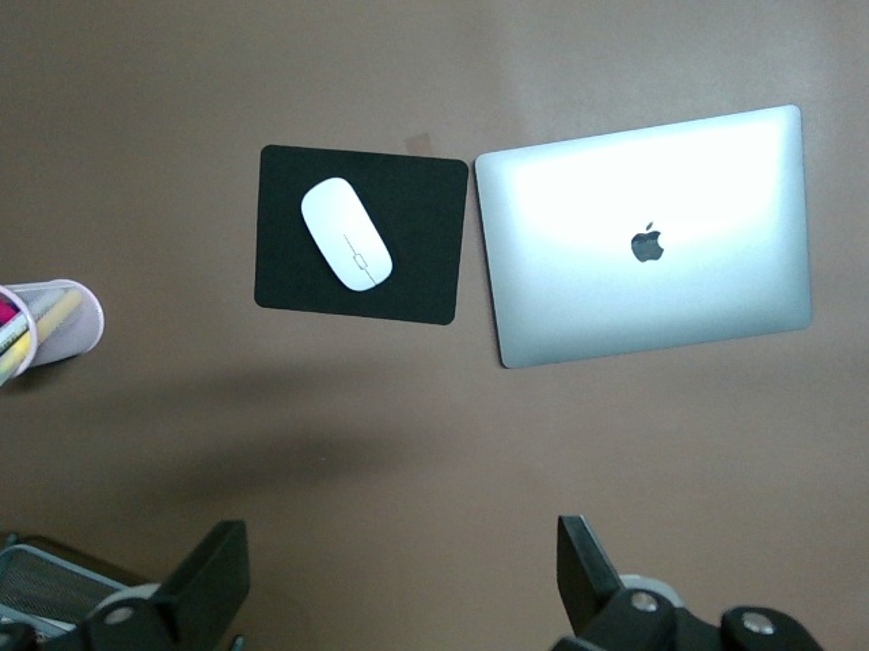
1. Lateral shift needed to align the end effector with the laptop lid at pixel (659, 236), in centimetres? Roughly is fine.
right: 22cm
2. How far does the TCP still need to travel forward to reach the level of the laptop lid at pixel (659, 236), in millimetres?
approximately 351mm
